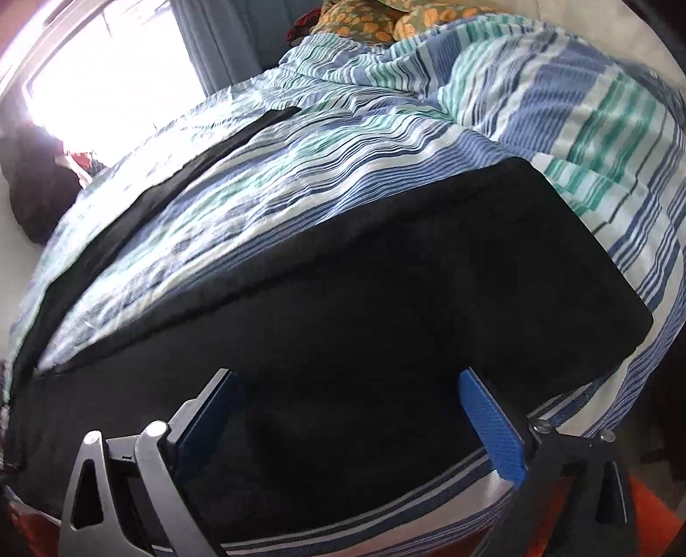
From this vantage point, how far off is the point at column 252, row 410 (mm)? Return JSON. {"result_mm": 105}
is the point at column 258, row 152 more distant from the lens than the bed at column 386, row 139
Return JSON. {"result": true}
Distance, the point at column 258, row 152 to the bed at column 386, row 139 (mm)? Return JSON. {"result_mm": 165}
